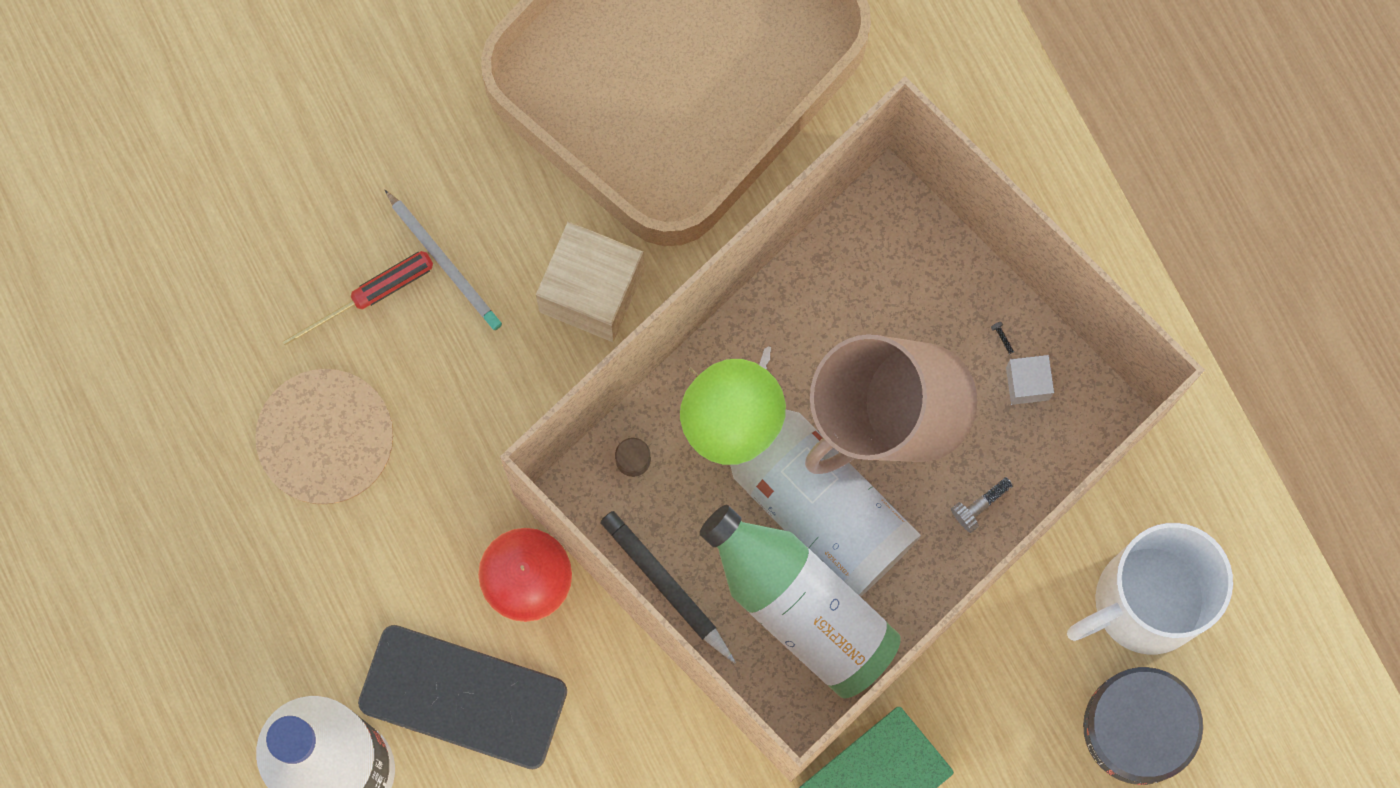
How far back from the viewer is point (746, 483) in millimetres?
2137

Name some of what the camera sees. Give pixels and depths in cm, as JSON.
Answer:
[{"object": "bottle", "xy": [827, 507], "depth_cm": 211.1}, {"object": "block", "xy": [1029, 379], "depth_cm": 217.1}]

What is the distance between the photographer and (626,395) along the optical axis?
2195 mm

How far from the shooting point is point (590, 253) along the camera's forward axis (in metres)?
2.16

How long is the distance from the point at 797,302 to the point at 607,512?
0.22 meters

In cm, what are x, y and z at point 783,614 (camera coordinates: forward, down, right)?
(207.3, 15.8, 6.0)

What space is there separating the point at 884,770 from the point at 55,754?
615 millimetres

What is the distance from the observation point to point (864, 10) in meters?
2.21

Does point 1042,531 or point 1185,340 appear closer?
point 1042,531

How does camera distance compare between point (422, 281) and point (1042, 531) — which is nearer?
point (1042, 531)

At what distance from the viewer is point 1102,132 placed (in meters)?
2.93

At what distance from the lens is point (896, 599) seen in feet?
7.11

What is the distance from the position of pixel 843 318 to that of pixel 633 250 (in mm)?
175

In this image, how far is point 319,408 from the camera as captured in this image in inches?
86.34

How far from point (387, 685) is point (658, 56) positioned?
530 mm

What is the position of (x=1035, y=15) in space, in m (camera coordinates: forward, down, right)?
(2.958, -0.388, 0.344)

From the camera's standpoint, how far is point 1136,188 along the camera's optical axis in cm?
292.3
